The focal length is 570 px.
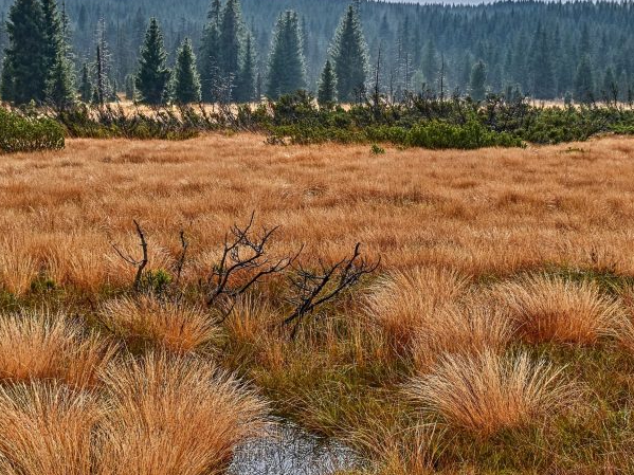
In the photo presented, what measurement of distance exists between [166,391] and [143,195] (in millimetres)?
6875

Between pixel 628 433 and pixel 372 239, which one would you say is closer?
pixel 628 433

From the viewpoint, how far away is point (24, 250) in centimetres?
516

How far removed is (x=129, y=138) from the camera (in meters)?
22.8

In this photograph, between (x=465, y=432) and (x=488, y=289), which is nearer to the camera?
(x=465, y=432)

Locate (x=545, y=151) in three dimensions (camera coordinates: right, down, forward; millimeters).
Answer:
(6799, -2548, 16734)

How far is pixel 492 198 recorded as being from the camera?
9009 mm

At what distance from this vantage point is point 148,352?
2994 millimetres

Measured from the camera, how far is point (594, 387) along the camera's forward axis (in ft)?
9.19

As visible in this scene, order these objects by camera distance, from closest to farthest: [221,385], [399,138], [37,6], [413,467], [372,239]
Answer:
[413,467], [221,385], [372,239], [399,138], [37,6]

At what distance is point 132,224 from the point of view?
6.81 meters

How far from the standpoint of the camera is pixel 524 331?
142 inches

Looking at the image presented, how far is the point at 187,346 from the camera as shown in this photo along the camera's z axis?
11.0 ft

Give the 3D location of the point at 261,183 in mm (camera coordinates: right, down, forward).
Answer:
(-971, -958, 10159)

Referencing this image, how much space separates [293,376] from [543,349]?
1483 millimetres

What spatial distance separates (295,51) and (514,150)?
63.6m

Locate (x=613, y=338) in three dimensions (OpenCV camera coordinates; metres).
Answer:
(1.86, 0.63, 3.51)

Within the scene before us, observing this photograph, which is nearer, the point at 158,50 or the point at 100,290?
the point at 100,290

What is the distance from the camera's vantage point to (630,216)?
25.7 ft

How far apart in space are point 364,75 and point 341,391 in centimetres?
7635

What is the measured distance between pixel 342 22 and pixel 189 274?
75.7 meters

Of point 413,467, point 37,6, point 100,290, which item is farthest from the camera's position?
point 37,6

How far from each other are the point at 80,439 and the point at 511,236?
5.11m
